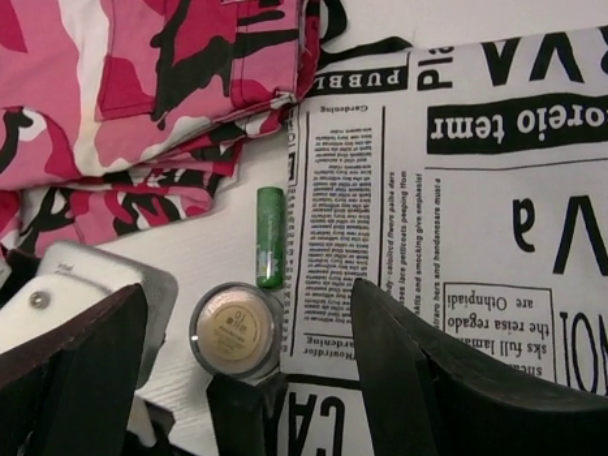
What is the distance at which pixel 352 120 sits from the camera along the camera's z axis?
334 mm

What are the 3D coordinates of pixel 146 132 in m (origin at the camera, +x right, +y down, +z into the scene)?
(-0.112, -0.068, 0.359)

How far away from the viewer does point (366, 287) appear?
142 millimetres

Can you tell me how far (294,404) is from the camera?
293 mm

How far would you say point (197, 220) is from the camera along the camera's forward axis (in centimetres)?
37.8

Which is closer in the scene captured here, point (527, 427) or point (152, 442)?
point (527, 427)

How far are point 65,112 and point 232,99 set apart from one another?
0.539 ft

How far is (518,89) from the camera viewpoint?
12.03 inches

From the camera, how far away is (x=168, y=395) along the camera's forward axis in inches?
13.78

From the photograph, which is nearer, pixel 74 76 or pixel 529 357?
pixel 529 357

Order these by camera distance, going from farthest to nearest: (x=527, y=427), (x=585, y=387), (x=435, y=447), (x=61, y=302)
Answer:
(x=585, y=387)
(x=61, y=302)
(x=435, y=447)
(x=527, y=427)

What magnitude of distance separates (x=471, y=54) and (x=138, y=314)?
26.9 cm

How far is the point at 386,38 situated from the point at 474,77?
82 mm

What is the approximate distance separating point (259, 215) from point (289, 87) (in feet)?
0.288

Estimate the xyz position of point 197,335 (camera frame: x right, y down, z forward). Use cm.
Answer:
(-7.0, 7.0, 33.3)

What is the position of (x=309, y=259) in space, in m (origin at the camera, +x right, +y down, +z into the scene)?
(0.003, 0.020, 0.319)

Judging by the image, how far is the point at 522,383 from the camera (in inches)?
3.14

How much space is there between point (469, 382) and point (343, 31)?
34.5cm

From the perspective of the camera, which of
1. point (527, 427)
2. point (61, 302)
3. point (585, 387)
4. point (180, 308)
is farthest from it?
point (180, 308)

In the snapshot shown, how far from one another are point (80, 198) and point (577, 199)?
13.53 inches

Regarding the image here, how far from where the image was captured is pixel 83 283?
0.490 feet

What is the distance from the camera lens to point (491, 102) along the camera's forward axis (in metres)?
0.310

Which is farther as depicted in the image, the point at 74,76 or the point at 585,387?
the point at 74,76
